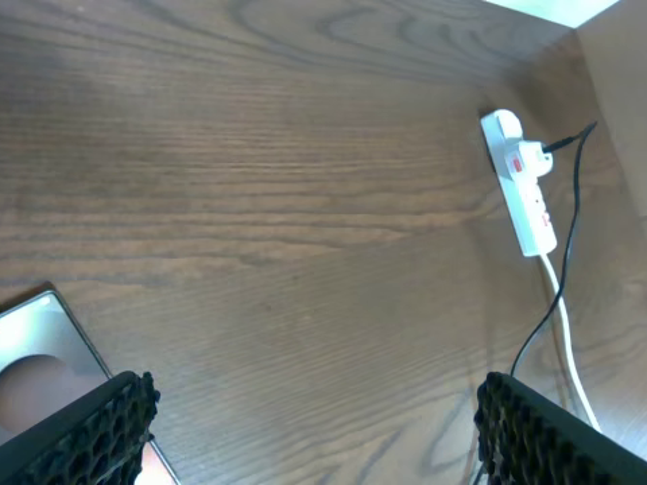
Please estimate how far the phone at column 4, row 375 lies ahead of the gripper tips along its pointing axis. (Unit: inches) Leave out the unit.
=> 5.1
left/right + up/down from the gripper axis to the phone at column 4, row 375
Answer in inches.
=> left: 7.4 and down: 4.5
